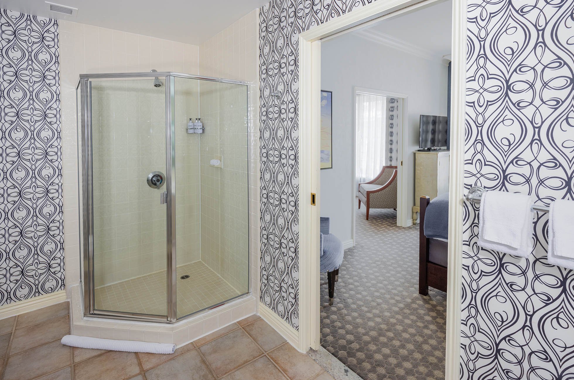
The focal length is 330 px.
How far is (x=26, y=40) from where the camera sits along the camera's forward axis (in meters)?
2.47

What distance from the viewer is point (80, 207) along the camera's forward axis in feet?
8.93

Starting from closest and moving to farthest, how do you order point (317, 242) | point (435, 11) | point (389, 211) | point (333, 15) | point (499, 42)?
point (499, 42) < point (333, 15) < point (317, 242) < point (435, 11) < point (389, 211)

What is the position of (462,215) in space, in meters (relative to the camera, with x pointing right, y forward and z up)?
(0.68, 1.29, -0.10)

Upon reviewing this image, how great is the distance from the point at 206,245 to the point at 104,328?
2.91 ft

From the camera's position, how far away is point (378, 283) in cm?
308

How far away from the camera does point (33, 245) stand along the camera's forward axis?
2630mm

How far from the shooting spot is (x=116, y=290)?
8.07 ft

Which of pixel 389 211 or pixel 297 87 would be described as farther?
pixel 389 211

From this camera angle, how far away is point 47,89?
8.42ft

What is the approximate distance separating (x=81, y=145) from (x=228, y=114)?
1022 millimetres

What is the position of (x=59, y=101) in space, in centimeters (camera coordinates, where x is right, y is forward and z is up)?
(-180, 262, 70)

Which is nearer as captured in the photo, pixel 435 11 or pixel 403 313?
pixel 403 313

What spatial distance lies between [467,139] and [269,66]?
1469mm

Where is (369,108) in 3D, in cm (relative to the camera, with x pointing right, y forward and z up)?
(166, 663, 163)

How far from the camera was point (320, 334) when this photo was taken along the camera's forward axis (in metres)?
2.22

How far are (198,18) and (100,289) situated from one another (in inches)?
83.9

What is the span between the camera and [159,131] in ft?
7.38

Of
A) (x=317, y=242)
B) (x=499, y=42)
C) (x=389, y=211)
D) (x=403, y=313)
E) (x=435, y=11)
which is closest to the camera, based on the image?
(x=499, y=42)

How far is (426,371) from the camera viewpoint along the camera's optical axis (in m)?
1.91

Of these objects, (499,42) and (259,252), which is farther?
(259,252)

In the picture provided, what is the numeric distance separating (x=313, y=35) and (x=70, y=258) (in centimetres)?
259

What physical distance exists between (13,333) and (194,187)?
1581 mm
